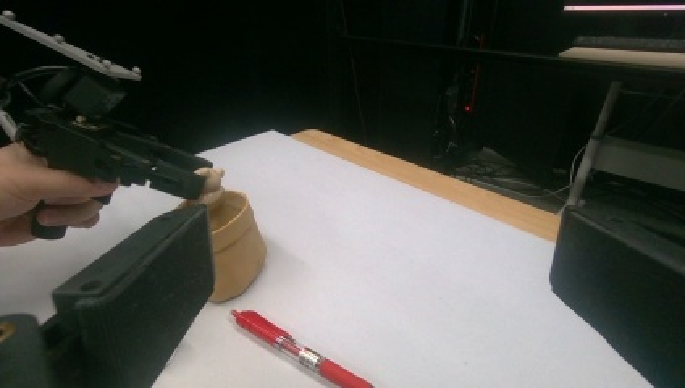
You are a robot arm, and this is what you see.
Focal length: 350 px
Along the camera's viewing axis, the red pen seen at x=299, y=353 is 0.26 m out.
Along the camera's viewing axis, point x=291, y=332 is 0.29 m out.
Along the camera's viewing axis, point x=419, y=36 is 1.45 m out.
